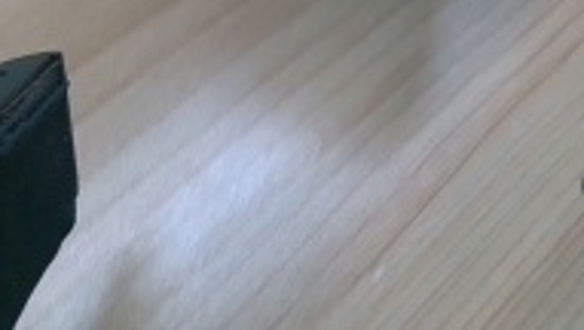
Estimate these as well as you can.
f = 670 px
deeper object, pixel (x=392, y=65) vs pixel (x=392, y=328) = pixel (x=392, y=65)
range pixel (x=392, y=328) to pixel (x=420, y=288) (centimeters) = 1.0
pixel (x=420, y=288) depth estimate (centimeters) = 13.6
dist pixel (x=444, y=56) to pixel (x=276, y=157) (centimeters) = 4.9
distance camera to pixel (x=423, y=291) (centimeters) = 13.6
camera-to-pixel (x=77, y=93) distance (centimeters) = 14.5
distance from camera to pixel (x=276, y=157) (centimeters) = 14.4
